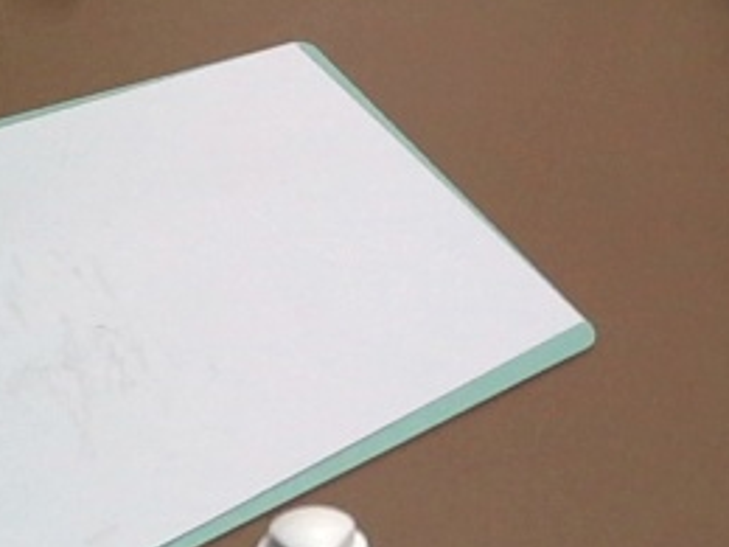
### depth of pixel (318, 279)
About 0.430m.

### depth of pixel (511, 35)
About 0.579m.

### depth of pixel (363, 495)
About 0.366m.

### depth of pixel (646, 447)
About 0.399m.

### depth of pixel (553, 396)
About 0.408m.

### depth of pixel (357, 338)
About 0.412m.

